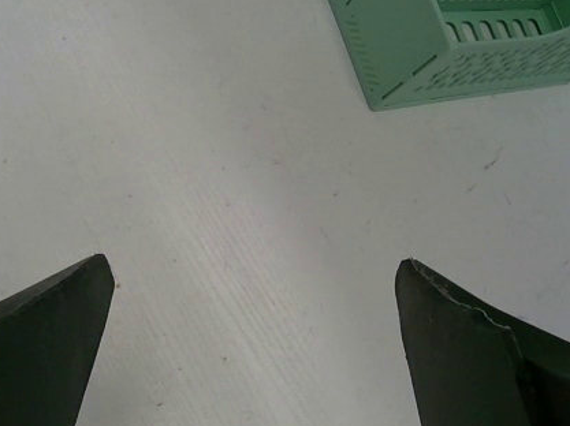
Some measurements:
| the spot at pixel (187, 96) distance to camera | 0.343 metres |
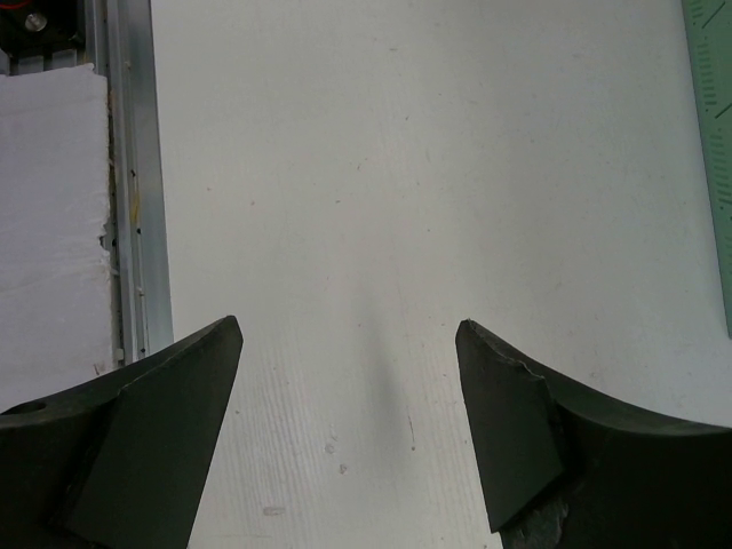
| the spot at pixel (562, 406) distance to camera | 0.078 metres |
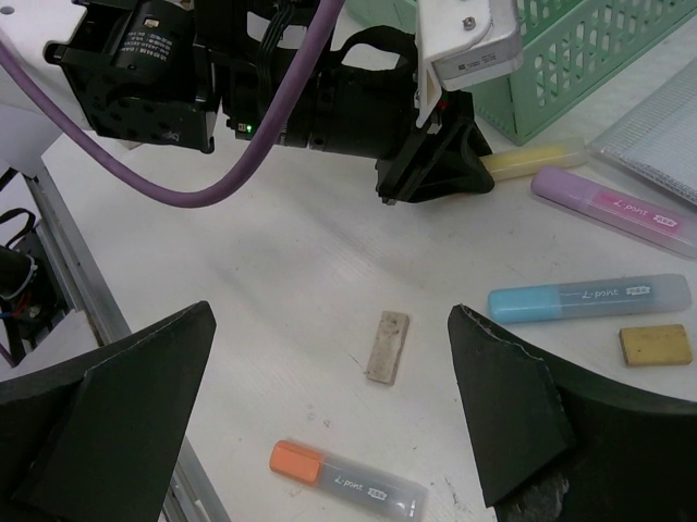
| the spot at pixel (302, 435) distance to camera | 0.333 metres |
